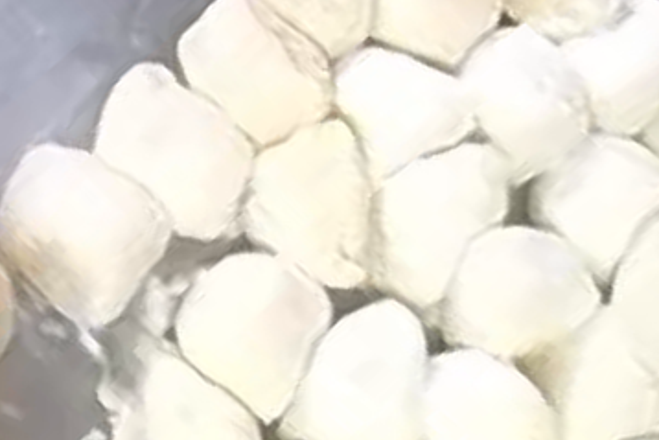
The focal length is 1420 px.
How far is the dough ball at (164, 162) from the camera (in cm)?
48.3
